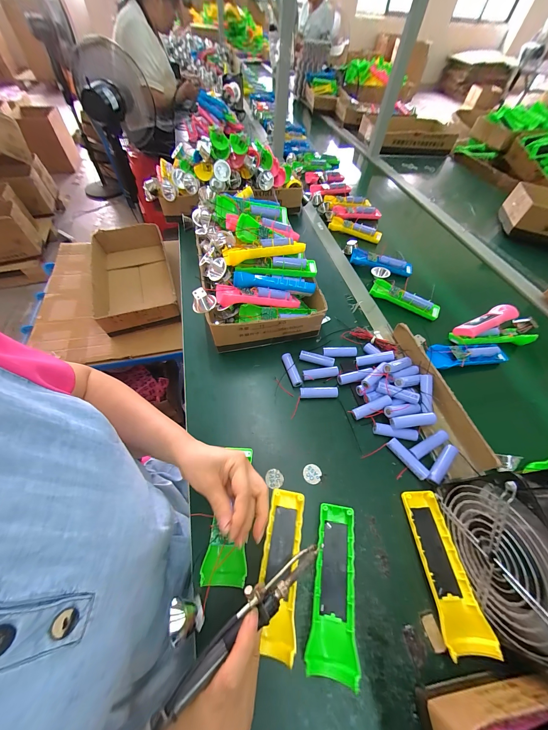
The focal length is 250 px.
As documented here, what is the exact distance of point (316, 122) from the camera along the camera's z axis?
1402mm

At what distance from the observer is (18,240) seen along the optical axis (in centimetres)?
148.1

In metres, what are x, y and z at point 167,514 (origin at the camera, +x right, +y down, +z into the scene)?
(-0.115, 0.162, 0.267)

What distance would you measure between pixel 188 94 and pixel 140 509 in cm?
184.7

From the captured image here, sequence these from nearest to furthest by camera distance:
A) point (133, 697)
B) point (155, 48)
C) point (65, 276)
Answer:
point (133, 697), point (65, 276), point (155, 48)

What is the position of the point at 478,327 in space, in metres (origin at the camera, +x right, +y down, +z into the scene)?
(0.410, -0.074, 0.493)

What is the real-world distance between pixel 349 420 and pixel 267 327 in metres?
0.213

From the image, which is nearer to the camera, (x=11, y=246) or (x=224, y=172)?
(x=224, y=172)

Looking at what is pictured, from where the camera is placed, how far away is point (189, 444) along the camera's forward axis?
29.8cm

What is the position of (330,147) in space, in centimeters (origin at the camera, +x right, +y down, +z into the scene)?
(33.6, -128.8, 146.1)

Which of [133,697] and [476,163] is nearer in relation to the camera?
[133,697]

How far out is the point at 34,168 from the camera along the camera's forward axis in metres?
1.810

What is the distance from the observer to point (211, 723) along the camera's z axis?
191 millimetres

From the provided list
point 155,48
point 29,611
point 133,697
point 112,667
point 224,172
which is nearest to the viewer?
point 29,611

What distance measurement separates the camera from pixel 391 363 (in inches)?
17.02

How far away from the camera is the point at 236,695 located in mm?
202

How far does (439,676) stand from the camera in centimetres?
25.8

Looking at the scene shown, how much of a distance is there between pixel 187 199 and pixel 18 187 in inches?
77.27

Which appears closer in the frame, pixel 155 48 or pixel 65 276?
pixel 65 276

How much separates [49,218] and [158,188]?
1937 mm

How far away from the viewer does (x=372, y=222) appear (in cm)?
78.4

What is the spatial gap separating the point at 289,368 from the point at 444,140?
139.2 cm

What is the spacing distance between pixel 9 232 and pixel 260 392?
2010 mm
